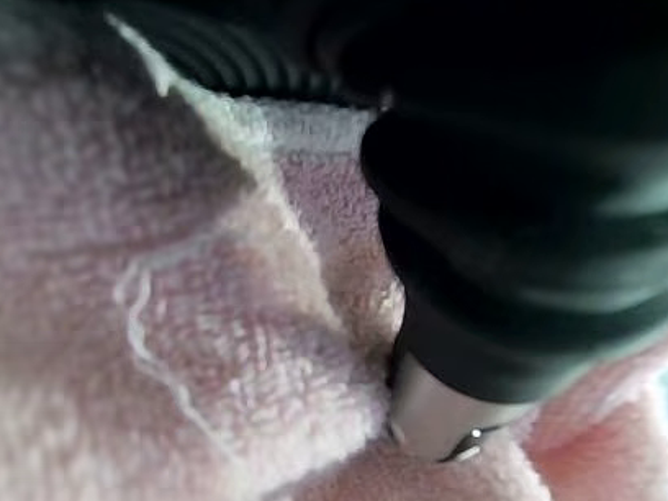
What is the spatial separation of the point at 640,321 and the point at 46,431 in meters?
0.099

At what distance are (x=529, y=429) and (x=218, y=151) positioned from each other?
0.312ft

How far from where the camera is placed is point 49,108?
0.093 meters

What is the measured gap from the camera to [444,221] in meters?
0.071

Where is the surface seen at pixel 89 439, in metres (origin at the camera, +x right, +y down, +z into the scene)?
(-0.046, 0.035, 0.089)

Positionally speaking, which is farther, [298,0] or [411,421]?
[411,421]

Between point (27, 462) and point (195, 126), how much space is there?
0.235ft

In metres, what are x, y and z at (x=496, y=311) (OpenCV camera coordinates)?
(0.023, 0.009, 0.075)

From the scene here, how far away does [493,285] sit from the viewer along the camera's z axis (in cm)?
7.3

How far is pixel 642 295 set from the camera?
73mm

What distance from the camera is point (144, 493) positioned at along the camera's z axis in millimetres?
92

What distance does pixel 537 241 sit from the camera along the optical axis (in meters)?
0.065

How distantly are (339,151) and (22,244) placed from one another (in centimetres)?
6.9

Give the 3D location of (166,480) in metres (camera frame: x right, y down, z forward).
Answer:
(-0.034, 0.046, 0.095)

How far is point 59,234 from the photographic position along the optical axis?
9.8 cm

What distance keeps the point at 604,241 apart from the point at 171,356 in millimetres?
79

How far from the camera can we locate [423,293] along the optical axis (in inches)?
3.22

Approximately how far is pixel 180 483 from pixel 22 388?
0.035 m

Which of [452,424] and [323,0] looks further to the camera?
[452,424]

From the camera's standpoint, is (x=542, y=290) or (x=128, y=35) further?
(x=128, y=35)

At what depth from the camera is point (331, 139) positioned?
11.9 cm
